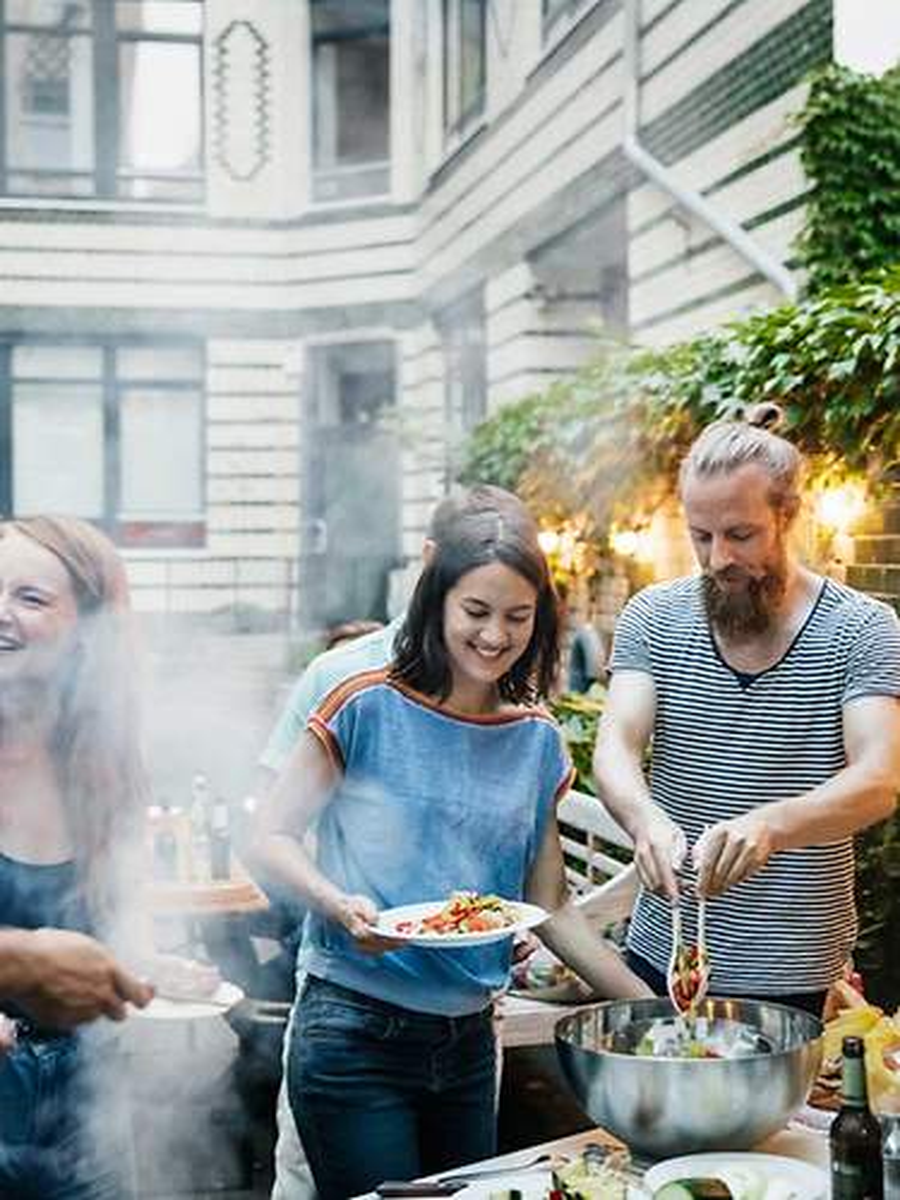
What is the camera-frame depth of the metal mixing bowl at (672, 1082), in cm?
189.5
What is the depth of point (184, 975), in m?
1.994
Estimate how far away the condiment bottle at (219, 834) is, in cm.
511.7
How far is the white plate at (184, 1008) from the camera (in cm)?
201.6
